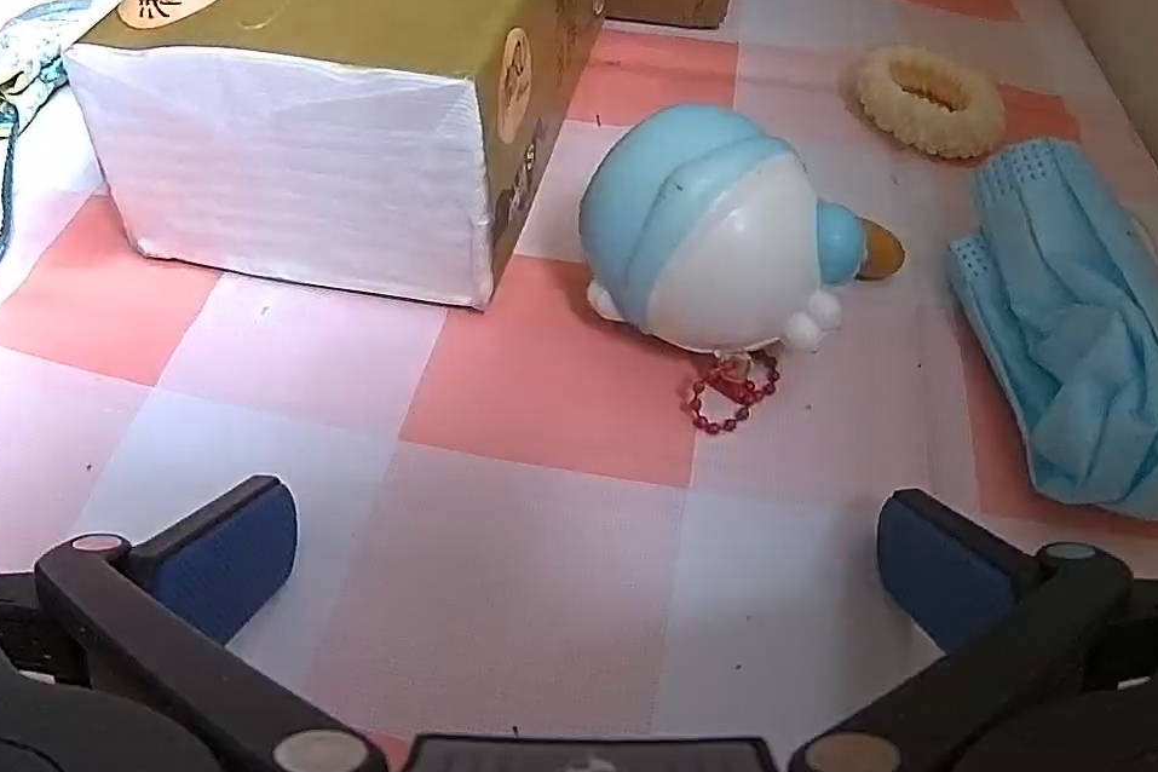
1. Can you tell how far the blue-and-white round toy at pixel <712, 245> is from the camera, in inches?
Somewhere near 6.2in.
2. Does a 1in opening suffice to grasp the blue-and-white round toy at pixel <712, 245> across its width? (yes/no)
no
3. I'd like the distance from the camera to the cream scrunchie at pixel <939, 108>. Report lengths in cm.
23.1cm or so.
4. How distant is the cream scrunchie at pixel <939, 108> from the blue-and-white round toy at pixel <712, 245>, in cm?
They're about 11.2cm apart.
